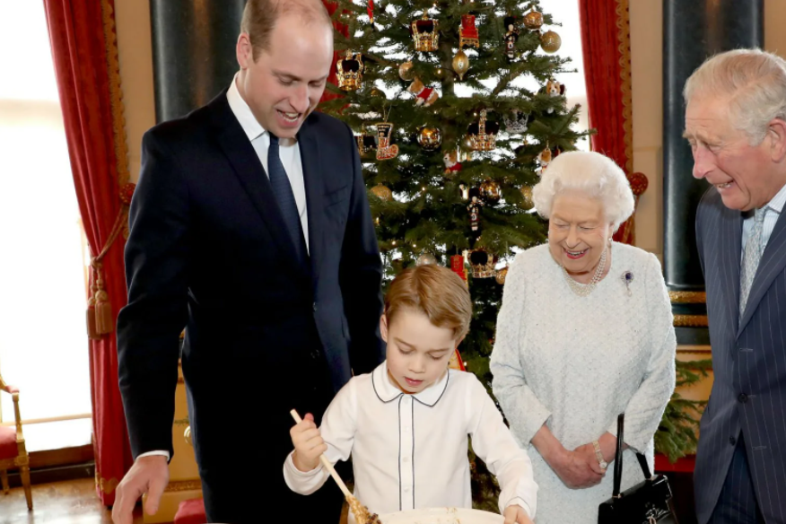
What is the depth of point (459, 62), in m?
3.395
